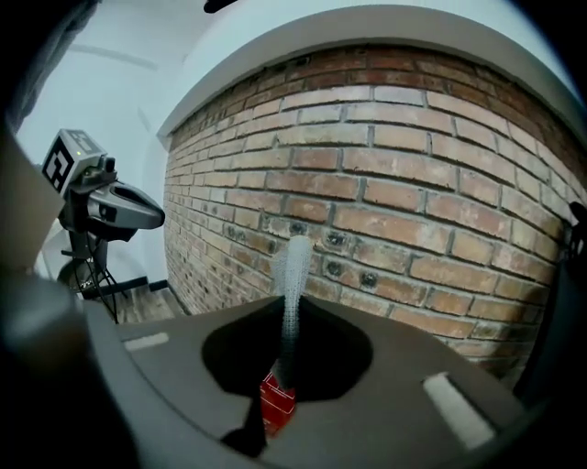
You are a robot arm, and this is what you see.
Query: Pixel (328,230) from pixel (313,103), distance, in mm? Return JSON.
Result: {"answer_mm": 325}
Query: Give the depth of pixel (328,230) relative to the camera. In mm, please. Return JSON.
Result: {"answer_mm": 292}
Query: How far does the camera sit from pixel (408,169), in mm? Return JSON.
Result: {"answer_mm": 204}
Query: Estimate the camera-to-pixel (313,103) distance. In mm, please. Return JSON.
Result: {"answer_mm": 278}
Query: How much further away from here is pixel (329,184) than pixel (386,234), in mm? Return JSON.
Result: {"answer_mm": 47}
